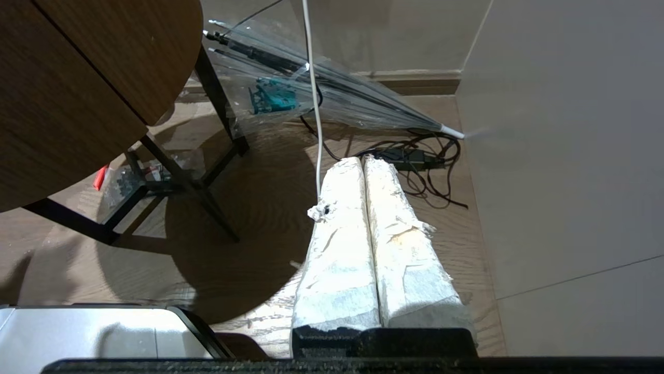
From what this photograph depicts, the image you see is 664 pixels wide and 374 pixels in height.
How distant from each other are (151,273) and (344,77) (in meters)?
0.576

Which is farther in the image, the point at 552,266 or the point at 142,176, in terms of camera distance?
the point at 142,176

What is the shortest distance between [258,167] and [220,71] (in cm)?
21.8

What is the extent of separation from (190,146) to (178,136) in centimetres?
4.7

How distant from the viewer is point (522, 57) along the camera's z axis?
0.542 m

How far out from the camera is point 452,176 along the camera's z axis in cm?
76.8

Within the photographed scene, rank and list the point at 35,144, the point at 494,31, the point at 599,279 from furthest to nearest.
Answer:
1. the point at 494,31
2. the point at 599,279
3. the point at 35,144

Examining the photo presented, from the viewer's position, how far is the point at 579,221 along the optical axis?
41.1cm

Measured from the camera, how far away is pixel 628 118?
0.337 m

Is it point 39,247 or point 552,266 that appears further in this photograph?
point 39,247

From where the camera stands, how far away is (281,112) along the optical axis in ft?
2.251

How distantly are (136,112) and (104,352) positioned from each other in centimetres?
30.0

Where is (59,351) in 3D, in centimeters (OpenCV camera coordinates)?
(-33.0, 19.6, 40.3)

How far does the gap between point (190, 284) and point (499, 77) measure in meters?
0.716

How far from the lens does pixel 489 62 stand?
655mm

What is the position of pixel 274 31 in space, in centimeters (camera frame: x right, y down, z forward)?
(-12.0, -31.7, 67.7)

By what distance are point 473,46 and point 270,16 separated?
44.4 cm

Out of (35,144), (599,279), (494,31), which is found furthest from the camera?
(494,31)

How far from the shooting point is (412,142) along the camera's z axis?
0.809m

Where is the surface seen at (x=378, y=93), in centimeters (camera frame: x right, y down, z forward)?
(10.2, -21.7, 76.2)

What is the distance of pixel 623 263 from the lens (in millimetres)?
348

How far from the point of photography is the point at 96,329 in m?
0.411
